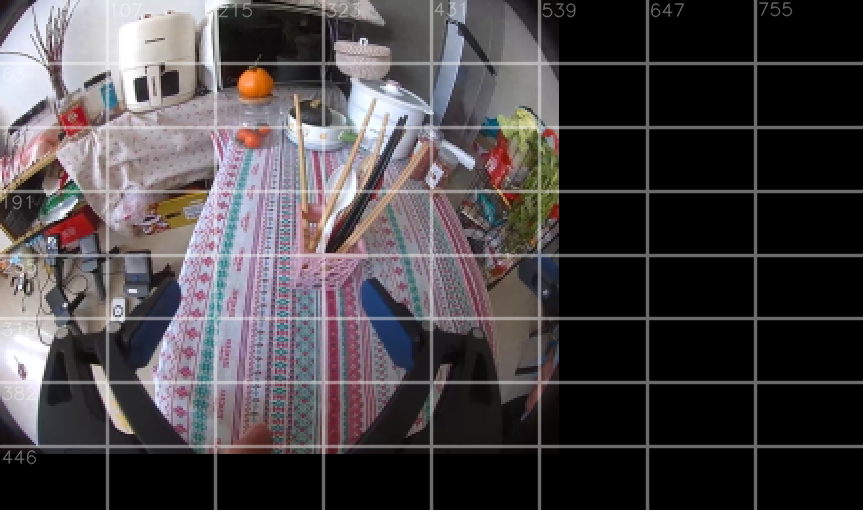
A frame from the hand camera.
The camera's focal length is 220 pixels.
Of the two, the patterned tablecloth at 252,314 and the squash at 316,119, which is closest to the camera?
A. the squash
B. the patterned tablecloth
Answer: B. the patterned tablecloth
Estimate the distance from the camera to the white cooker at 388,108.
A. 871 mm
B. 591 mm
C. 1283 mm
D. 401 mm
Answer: D. 401 mm
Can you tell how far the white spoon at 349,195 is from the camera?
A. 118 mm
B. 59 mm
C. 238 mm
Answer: C. 238 mm
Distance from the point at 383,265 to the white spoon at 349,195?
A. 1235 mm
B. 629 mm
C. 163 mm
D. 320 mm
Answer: C. 163 mm
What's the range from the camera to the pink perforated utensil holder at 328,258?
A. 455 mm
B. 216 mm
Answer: B. 216 mm
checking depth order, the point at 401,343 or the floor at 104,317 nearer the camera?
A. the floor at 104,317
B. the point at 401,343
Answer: B. the point at 401,343
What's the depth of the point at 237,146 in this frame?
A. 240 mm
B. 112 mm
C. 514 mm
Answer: C. 514 mm
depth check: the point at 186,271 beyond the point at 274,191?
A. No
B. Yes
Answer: A. No
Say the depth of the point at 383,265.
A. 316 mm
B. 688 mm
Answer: A. 316 mm
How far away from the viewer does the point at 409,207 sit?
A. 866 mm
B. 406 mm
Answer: B. 406 mm
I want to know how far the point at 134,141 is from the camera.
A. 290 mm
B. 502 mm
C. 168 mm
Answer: B. 502 mm
